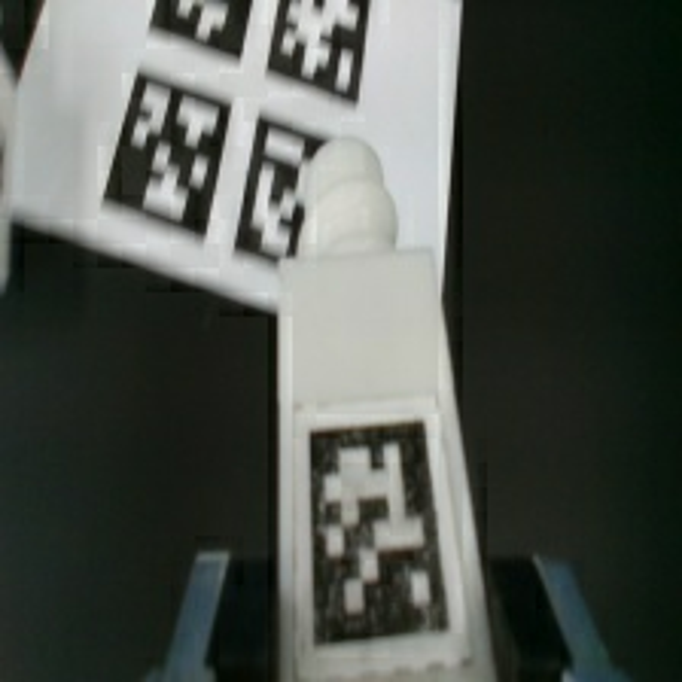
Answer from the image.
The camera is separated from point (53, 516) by 18.9cm.
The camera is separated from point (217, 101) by 24.0cm.
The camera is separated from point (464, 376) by 21.7cm.
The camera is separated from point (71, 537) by 18.8cm.
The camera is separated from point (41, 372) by 20.2cm.
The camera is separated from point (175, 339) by 21.0cm.
